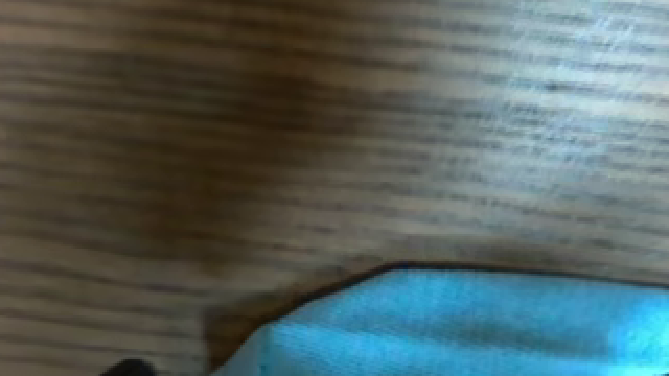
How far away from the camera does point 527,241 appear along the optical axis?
11.3 cm

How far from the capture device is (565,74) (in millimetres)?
106

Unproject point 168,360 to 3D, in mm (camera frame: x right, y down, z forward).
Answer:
(-29, 30, 124)

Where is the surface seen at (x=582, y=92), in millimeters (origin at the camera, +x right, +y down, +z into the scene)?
(41, -16, 107)

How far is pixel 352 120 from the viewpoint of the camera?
4.39 inches

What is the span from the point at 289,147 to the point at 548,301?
0.051m

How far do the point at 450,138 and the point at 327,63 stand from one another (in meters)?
0.024

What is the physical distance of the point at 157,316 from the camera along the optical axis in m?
0.123

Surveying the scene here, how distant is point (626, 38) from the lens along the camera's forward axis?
0.104 meters

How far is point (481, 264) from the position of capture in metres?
0.115

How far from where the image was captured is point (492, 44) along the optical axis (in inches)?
4.20

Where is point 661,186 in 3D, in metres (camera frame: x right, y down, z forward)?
(0.055, 0.000, 0.109)

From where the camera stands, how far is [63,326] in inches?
4.91

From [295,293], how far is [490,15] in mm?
57

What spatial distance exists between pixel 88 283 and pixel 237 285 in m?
0.026

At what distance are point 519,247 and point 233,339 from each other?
0.171 feet

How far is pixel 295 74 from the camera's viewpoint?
0.111m

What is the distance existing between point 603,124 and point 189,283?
7.5 cm
